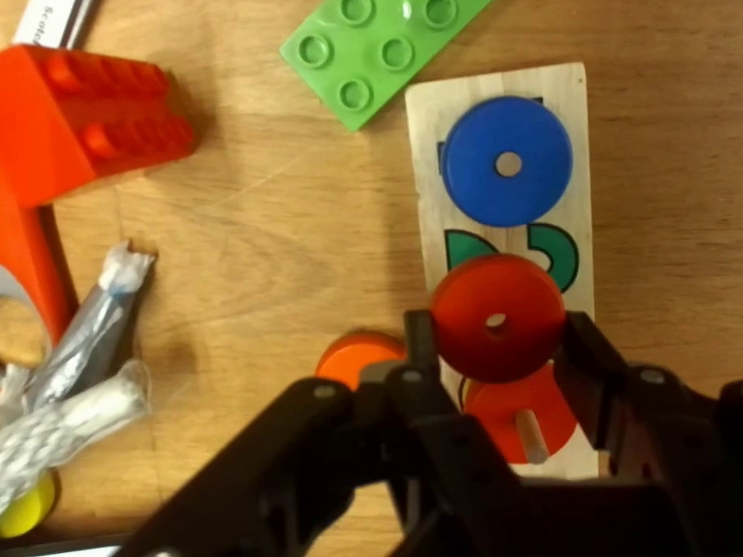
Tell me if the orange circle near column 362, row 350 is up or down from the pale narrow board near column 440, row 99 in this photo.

down

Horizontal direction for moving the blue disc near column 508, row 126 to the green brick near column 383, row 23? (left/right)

left

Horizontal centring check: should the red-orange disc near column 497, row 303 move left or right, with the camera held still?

left

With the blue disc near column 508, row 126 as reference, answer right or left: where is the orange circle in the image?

left

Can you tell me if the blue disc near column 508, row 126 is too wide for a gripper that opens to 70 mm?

no

